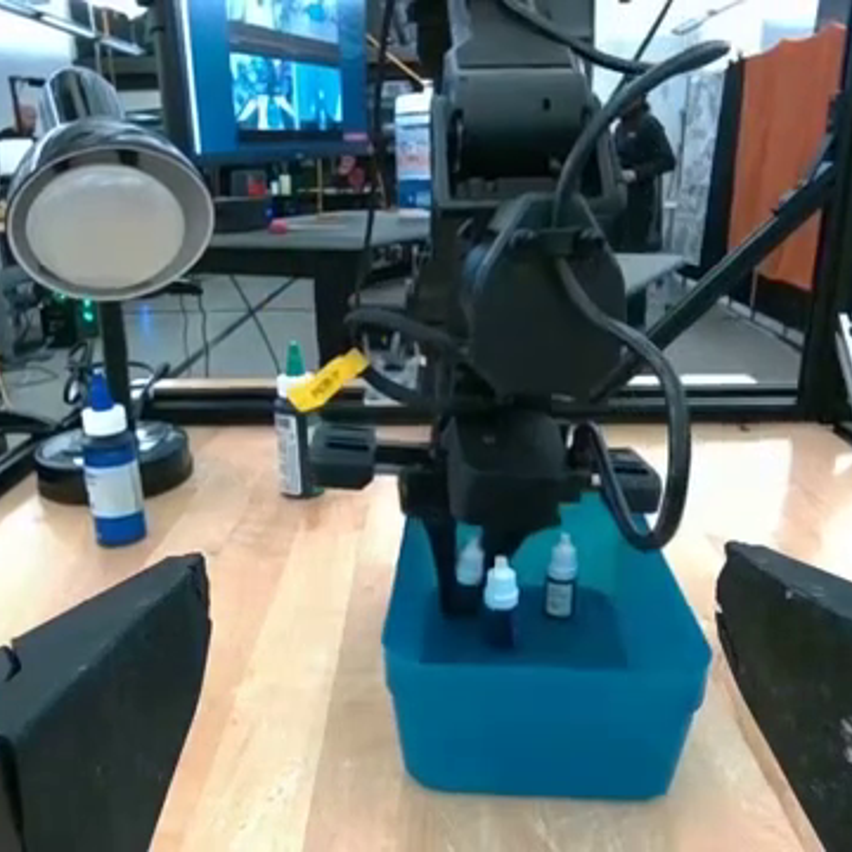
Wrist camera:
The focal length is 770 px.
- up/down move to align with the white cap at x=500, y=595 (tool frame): 14.6 cm down.
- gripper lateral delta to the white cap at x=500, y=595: 4.4 cm to the right.
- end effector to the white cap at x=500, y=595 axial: 22.8 cm.
